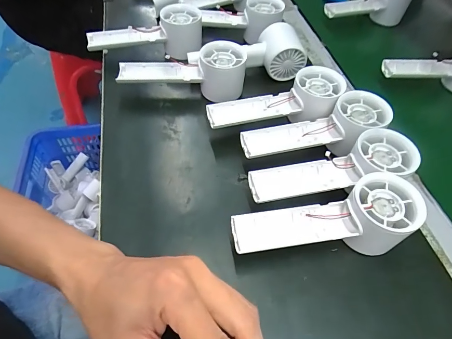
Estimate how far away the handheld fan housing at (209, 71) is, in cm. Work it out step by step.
Edges: (119, 62), (243, 88)
Physical size ≈ 16.2 cm
Apparent size = sqrt((243 - 119)^2 + (88 - 62)^2) = 127 px
Focal length ≈ 300 px
Depth = focal length * physical size / apparent size = 300 * 16.2 / 127 = 38.3 cm
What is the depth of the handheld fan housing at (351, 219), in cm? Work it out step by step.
Edges: (237, 254), (422, 197)
Physical size ≈ 17.1 cm
Apparent size = sqrt((422 - 237)^2 + (254 - 197)^2) = 194 px
Depth = focal length * physical size / apparent size = 300 * 17.1 / 194 = 26.4 cm
